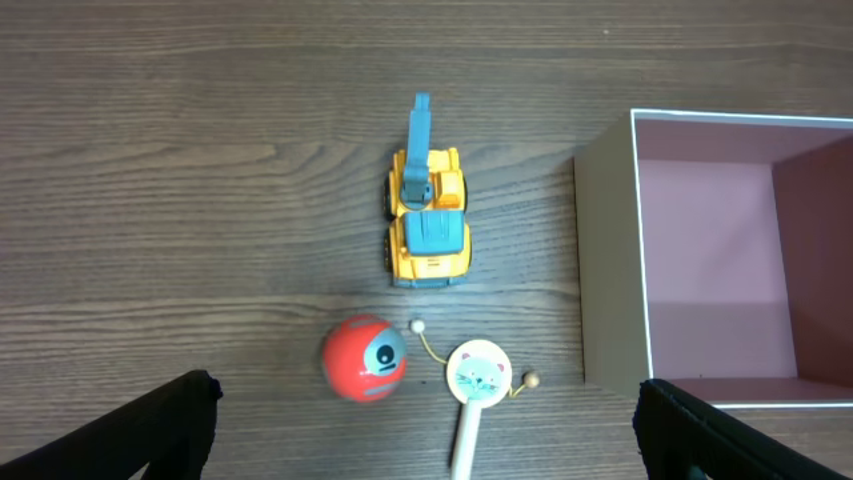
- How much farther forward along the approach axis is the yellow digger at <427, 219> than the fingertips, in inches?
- ~7.5 inches
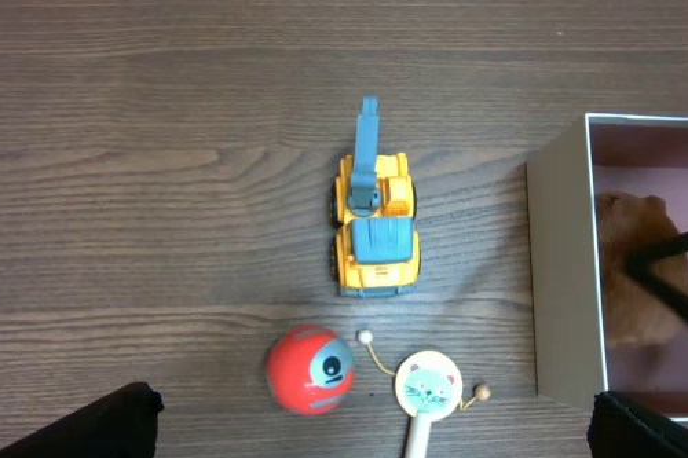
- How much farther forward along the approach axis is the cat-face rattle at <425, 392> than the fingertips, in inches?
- ~7.0 inches
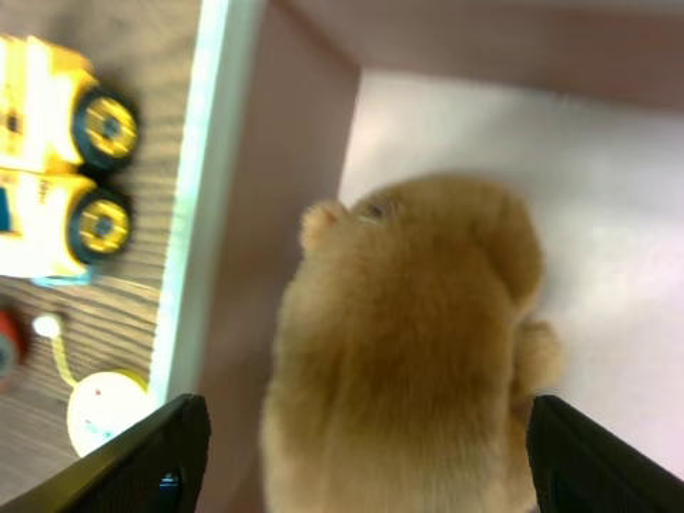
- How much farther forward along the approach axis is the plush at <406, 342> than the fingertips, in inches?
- ~0.5 inches
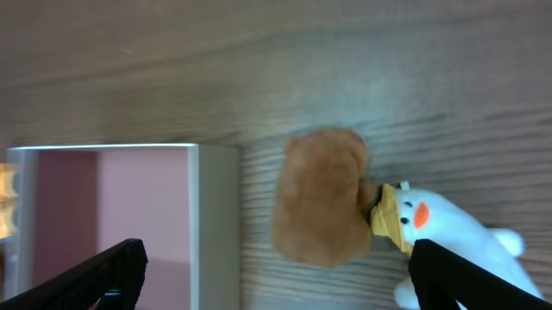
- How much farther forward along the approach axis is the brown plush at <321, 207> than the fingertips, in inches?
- ~3.8 inches
